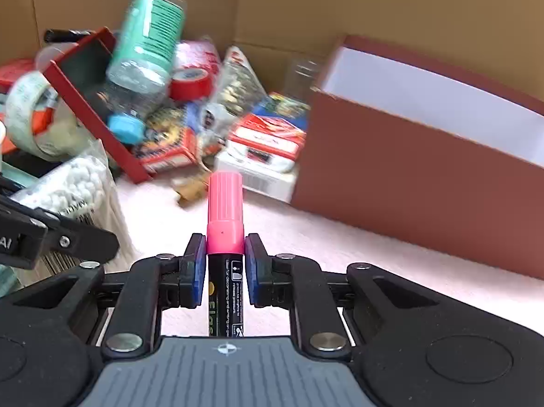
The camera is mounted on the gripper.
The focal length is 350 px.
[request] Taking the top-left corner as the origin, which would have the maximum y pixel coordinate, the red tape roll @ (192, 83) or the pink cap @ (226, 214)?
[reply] The pink cap
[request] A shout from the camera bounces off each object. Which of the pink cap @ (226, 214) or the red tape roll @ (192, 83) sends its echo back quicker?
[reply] The pink cap
